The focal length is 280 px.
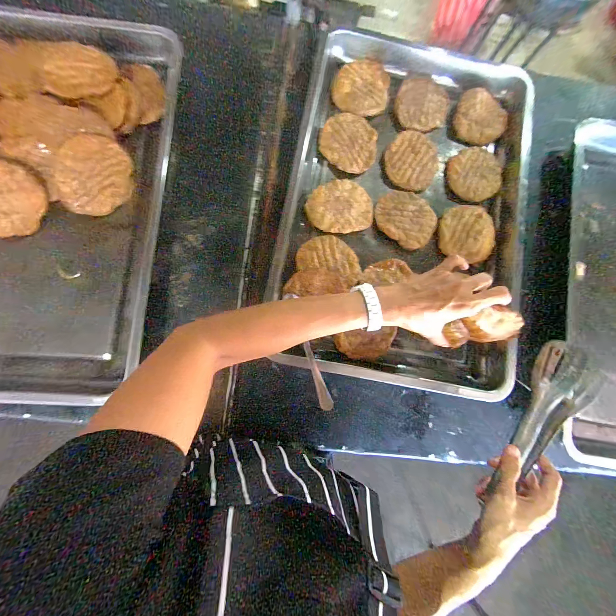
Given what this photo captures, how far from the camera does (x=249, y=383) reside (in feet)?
1.480

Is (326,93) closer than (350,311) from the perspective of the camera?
No

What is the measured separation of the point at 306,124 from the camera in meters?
0.455

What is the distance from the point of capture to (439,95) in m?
0.501

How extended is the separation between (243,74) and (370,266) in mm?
422

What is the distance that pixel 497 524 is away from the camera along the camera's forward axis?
31.2cm

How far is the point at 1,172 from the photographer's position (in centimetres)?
38.8

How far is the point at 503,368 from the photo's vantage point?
0.422m

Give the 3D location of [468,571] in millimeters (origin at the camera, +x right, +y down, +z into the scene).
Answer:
(180, 296, 311)

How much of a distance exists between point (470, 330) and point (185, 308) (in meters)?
0.412

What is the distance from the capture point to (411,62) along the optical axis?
0.517m

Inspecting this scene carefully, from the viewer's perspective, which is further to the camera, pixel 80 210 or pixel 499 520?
pixel 80 210

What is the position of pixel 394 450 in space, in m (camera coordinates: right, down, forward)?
(0.144, 0.238, 0.460)

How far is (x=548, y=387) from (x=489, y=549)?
196 millimetres

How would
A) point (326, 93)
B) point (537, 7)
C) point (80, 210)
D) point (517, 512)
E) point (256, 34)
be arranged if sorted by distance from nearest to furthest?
point (517, 512), point (80, 210), point (326, 93), point (256, 34), point (537, 7)

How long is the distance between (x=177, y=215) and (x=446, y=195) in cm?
45.4

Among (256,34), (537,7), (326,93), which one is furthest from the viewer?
(537,7)

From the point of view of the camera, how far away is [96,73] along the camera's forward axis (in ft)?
1.362

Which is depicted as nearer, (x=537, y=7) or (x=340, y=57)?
(x=340, y=57)

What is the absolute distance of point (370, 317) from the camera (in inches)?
12.14

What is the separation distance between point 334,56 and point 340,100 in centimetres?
7.3

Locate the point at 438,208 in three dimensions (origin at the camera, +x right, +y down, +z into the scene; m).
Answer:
(0.227, -0.173, 0.481)

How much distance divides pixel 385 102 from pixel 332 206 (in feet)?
0.740
